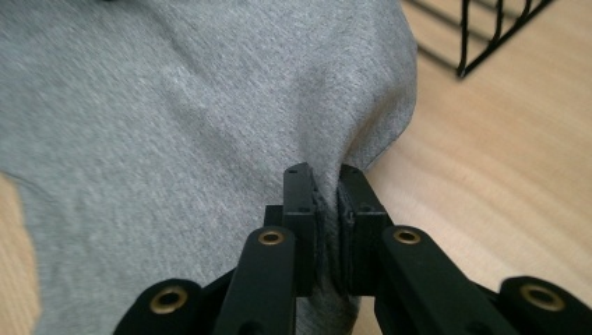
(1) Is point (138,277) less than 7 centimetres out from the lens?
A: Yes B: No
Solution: B
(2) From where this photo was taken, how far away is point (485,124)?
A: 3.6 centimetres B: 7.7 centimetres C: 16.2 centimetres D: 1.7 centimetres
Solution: C
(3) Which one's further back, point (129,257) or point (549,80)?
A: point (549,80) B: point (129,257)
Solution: A
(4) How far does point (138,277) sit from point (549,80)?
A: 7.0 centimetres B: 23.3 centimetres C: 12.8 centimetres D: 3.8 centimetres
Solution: B
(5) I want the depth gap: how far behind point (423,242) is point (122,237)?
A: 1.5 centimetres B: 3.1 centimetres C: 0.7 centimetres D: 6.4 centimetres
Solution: D
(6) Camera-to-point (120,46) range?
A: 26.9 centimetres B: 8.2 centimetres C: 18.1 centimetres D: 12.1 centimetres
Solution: C
